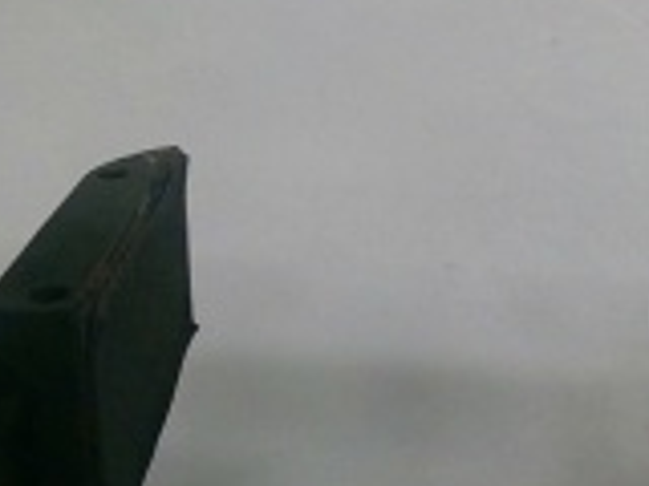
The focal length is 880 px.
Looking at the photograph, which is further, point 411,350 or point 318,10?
point 318,10

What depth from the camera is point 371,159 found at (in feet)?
0.525

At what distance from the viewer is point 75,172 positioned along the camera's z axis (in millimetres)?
150

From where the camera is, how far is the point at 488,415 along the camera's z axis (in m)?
0.133

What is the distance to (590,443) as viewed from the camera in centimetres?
13.2

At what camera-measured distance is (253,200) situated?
0.496ft

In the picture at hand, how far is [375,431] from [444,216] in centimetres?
4.3

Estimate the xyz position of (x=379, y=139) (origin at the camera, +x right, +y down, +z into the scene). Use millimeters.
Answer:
(10, -19, 163)

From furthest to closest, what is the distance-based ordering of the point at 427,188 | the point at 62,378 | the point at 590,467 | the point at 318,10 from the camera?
1. the point at 318,10
2. the point at 427,188
3. the point at 590,467
4. the point at 62,378

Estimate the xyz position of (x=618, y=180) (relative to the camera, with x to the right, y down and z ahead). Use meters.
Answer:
(0.055, -0.012, 0.164)

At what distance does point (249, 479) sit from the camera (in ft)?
0.404

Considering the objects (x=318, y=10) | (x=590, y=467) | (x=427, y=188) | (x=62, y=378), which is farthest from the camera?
(x=318, y=10)

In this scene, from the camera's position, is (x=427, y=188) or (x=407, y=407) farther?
(x=427, y=188)

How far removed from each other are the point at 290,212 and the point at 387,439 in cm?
4.3

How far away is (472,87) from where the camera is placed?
175 mm

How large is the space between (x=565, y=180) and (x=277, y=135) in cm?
5.4

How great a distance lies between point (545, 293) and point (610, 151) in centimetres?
3.9

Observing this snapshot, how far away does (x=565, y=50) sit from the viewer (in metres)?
0.185

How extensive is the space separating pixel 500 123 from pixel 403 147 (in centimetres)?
2.2

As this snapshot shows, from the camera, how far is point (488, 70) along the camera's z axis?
0.179 m

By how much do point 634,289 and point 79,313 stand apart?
11.0cm

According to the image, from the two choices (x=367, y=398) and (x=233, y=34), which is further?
(x=233, y=34)

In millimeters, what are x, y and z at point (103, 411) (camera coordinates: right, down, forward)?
(-17, 13, 69)
